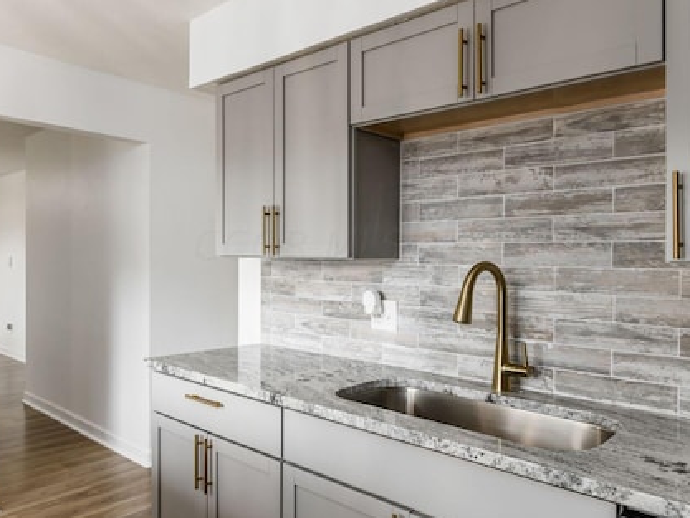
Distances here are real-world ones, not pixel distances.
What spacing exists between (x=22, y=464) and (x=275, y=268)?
7.30ft

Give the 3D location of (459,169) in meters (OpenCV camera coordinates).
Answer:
(0.40, -0.32, 2.16)

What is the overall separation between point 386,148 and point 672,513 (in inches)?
58.6

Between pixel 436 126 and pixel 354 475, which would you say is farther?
pixel 436 126

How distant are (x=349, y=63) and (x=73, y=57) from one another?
1.83 m

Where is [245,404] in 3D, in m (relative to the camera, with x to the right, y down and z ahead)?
(-0.33, 0.48, 1.95)

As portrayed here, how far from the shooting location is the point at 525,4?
1.66 meters

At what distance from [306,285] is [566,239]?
1.15 m

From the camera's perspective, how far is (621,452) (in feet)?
4.55

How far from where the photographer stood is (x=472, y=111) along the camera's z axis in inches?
76.3

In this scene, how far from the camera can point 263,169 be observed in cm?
240

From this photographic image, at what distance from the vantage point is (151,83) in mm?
3595

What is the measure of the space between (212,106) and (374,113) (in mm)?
2284

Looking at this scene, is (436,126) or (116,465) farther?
(116,465)

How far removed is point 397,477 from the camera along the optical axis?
5.08ft

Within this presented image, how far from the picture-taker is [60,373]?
455cm

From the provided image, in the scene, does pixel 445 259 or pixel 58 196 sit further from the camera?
pixel 58 196

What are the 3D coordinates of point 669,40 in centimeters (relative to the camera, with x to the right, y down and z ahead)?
(75, -51, 143)

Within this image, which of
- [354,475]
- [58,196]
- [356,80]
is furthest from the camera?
[58,196]

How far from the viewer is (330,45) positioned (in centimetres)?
216

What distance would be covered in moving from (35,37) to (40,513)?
7.85ft

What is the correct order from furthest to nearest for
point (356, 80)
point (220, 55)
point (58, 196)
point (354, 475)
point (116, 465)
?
point (58, 196), point (116, 465), point (220, 55), point (356, 80), point (354, 475)

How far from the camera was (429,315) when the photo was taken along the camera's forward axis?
2232 millimetres
